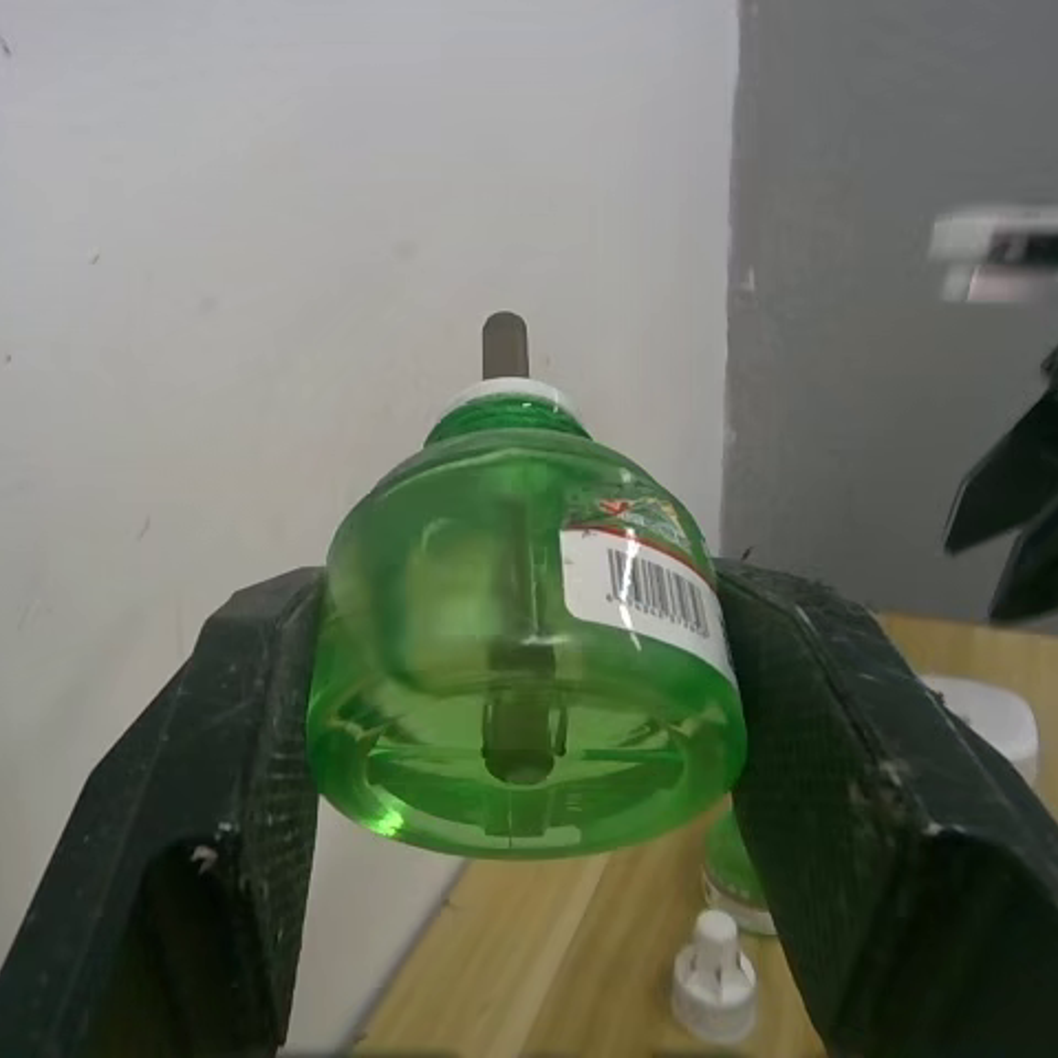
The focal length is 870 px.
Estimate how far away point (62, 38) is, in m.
0.164
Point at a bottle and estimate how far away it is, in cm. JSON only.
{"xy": [525, 699], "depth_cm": 7.3}
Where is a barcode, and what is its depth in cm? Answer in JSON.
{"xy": [653, 589], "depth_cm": 7.7}
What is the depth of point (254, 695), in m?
0.071
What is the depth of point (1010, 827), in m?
0.058
